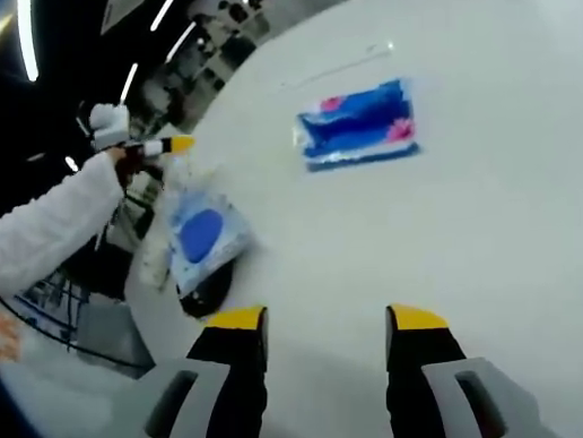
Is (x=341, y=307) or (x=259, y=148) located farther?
(x=259, y=148)

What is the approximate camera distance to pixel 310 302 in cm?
19.0

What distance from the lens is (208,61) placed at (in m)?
3.419

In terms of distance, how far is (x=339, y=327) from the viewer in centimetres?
16.4

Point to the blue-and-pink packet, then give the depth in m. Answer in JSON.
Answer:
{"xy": [359, 123], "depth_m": 0.223}

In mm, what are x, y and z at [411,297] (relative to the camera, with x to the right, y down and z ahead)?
(79, 54, 140)

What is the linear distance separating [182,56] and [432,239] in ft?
16.154

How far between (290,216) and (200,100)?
15.780ft

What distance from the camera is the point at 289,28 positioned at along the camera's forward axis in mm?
789

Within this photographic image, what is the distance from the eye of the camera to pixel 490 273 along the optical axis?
0.109 m

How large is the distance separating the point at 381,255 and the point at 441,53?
269 millimetres

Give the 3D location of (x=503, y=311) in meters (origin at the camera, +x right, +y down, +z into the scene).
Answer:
(0.124, 0.061, 0.093)

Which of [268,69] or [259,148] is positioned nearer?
[259,148]

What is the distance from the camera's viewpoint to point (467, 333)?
104mm

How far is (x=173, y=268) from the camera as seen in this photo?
11.25 inches

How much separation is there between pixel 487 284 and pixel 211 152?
54.8cm

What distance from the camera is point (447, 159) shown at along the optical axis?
0.523 ft

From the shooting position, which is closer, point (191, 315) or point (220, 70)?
point (191, 315)
